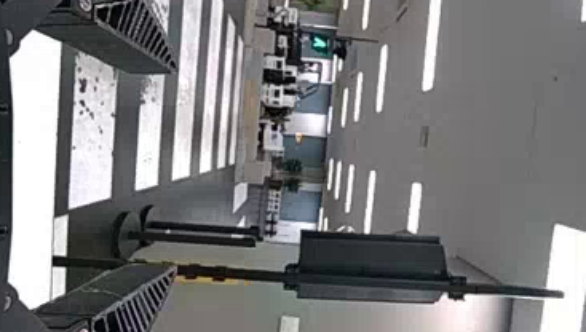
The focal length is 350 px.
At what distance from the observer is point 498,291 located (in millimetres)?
1546

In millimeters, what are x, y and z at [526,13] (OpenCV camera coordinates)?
(1692, -1108, 2443)

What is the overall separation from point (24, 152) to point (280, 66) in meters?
8.80

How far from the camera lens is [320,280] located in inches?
60.39

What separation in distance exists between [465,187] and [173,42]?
287.3 centimetres

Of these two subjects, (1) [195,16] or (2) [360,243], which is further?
(1) [195,16]

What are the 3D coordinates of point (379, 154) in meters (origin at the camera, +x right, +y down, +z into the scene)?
(1.559, -0.215, 6.187)

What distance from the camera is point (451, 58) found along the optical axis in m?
3.60

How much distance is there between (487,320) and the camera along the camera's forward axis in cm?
231.8

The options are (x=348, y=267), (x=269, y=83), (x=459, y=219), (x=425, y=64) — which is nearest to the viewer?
(x=348, y=267)

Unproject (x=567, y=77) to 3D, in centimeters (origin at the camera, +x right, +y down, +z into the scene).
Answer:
(165.1, -53.3, 201.4)

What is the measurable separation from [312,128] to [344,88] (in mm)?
2409

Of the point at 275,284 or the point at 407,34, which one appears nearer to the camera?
the point at 275,284

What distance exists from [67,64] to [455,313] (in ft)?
8.90

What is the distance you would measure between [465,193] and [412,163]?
1.42 meters

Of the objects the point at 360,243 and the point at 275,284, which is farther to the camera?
the point at 275,284

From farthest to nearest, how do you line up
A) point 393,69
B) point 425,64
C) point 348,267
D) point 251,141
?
point 251,141 → point 393,69 → point 425,64 → point 348,267

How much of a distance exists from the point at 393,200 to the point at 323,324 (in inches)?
124.51

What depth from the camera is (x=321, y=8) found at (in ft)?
39.47

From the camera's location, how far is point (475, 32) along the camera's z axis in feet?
10.33

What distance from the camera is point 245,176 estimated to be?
704.7 cm

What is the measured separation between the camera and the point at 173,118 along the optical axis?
309.8cm

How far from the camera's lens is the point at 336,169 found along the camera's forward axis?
35.457 ft
